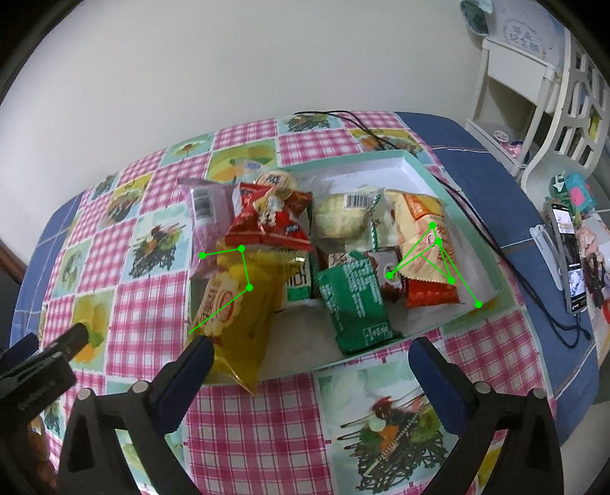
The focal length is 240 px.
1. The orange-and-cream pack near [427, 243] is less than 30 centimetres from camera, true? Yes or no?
Yes.
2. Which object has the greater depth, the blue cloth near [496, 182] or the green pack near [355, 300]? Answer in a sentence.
The blue cloth is further.
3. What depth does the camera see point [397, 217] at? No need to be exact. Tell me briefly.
Looks like 22 centimetres.
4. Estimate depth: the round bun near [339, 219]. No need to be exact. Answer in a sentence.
The camera is 22 centimetres from the round bun near [339, 219].
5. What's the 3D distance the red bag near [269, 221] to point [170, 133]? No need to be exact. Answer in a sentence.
That's roughly 43 centimetres.
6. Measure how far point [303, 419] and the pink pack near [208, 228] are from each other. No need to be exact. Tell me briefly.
approx 18 centimetres
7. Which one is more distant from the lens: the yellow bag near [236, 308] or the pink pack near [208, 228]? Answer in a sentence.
My answer is the pink pack.
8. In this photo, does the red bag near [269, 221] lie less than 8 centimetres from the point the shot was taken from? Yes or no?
No.
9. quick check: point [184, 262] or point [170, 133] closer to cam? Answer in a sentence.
Point [184, 262] is the nearer one.
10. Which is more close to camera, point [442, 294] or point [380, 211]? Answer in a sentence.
Point [442, 294] is in front.
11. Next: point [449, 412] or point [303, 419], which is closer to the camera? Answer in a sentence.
It looks like point [449, 412] is nearer.
